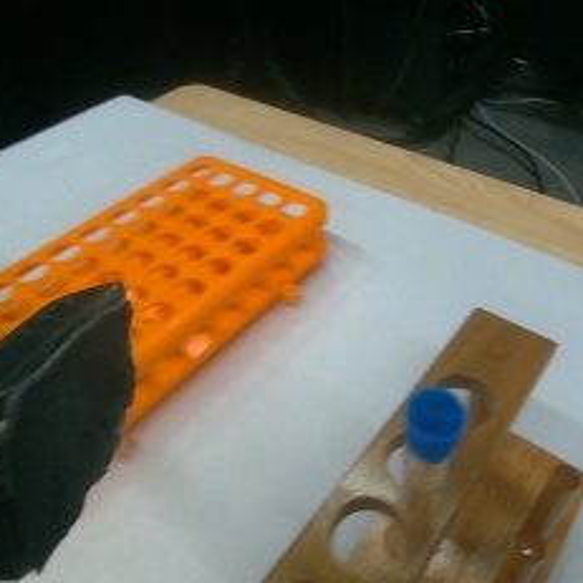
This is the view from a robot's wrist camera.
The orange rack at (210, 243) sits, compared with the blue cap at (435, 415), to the left in the photo.
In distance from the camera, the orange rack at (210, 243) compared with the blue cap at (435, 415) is farther.
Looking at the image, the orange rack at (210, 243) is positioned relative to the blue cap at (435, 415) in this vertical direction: up.
